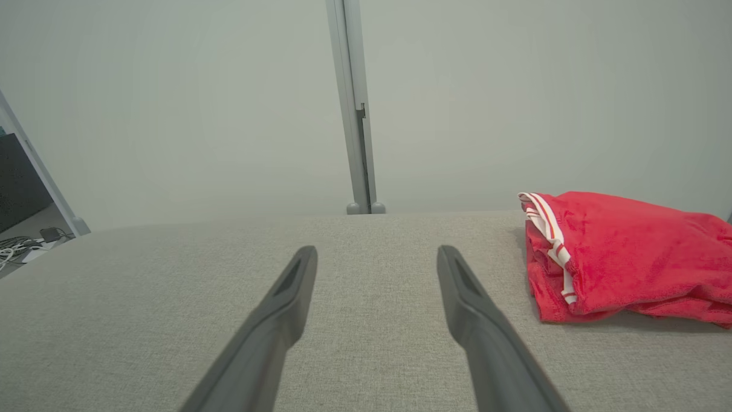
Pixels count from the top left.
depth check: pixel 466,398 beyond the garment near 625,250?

no

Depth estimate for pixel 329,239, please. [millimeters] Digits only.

436

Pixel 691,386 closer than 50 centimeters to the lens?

yes

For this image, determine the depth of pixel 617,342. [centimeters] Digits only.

24.4

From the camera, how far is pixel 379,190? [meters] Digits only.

0.829

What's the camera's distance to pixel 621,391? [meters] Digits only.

0.206

